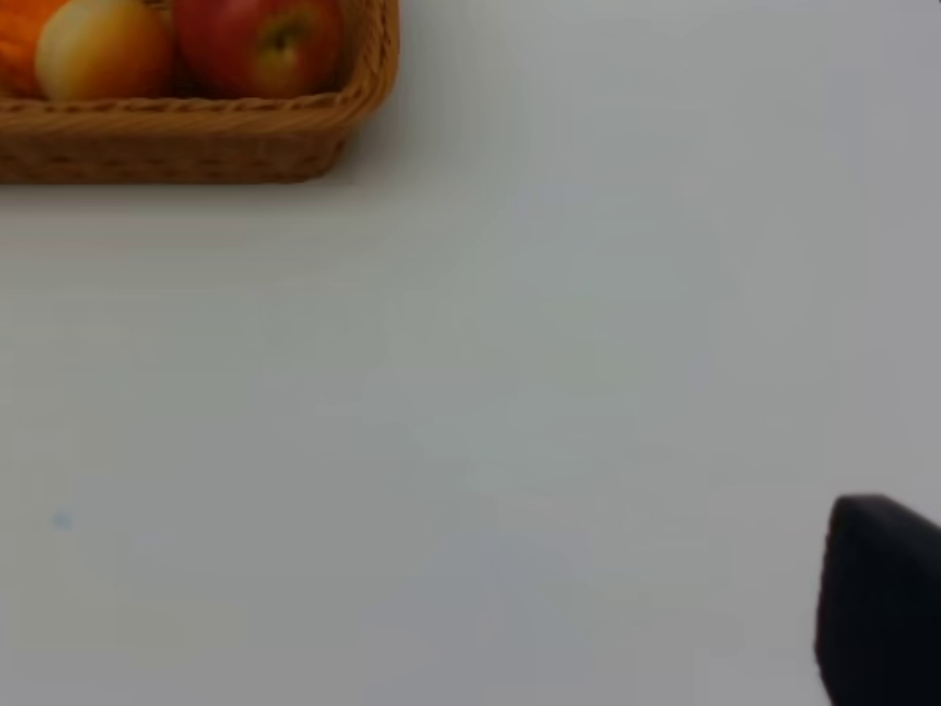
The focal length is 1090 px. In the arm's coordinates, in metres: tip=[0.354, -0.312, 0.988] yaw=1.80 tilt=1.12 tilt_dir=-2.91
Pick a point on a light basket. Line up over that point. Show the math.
Light basket: at (147, 136)
Going straight down, the gripper lands: below the picture
Offset right in the picture ≈ -0.104 m
Offset up in the picture ≈ 0.325 m
Picture right, in the arm's axes = (cos(yaw), sin(yaw)) = (cos(1.80), sin(1.80)) = (-0.227, 0.974)
Picture up, in the arm's axes = (-sin(yaw), cos(yaw)) = (-0.974, -0.227)
Move = offset right × picture right + offset up × picture up = -0.104 × (-0.227, 0.974) + 0.325 × (-0.974, -0.227) = (-0.293, -0.175) m
Target = tip + move = (0.354, -0.312) + (-0.293, -0.175) = (0.061, -0.487) m
Distance to move = √((-0.293)² + (-0.175)²) = 0.341 m
Lined up to begin with (within 0.02 m)? 0.341 ≥ 0.02, so no
